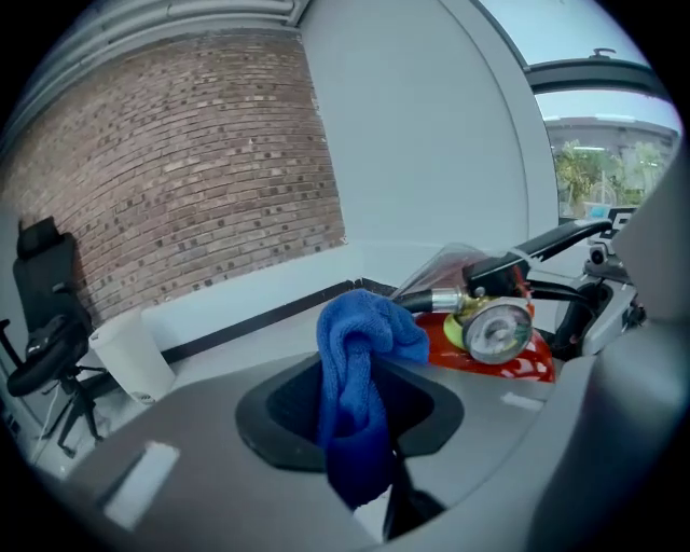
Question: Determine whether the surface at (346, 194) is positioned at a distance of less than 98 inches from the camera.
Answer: yes

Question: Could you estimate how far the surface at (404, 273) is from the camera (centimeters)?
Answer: 83.6

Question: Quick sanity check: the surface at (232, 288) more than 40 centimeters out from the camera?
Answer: yes

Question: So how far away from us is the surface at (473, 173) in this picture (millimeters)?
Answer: 415

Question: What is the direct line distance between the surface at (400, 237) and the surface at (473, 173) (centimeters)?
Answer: 44.1

